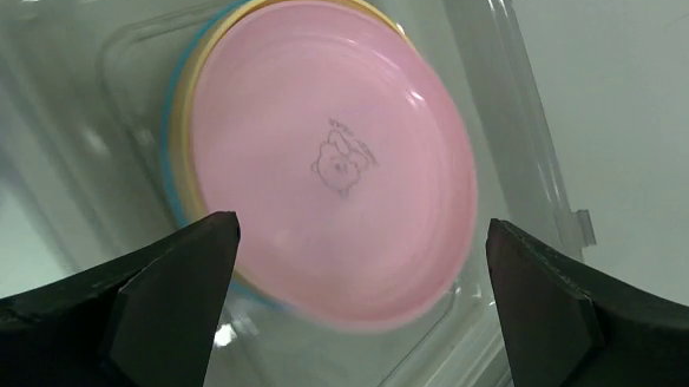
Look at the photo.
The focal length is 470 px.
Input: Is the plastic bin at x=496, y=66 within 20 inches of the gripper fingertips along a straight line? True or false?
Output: true
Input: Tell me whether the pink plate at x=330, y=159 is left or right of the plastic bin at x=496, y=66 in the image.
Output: left
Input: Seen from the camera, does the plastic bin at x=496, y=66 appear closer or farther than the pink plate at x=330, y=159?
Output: farther
